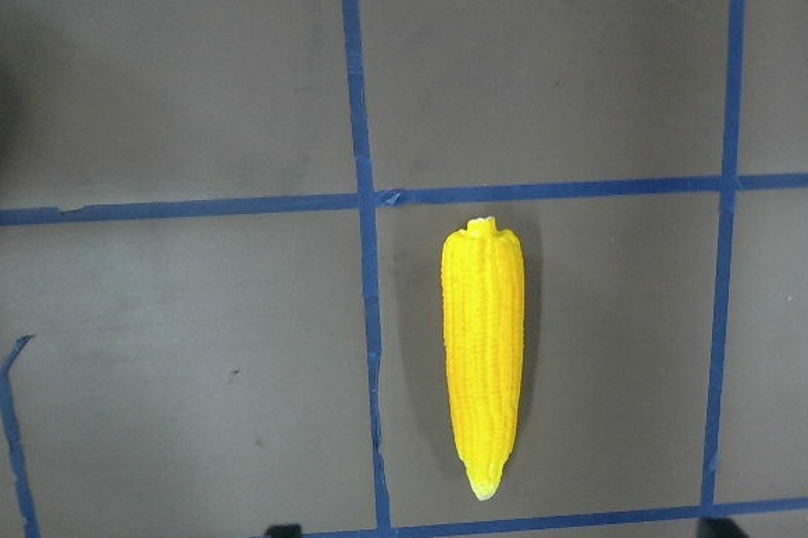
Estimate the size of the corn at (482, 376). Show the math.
Real size: about 18.7 cm
Edges: (482, 218), (482, 499)
Size in the image = 499 - 218 = 281 px
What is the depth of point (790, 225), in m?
0.430
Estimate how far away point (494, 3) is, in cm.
38.3
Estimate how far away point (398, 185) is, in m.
0.405
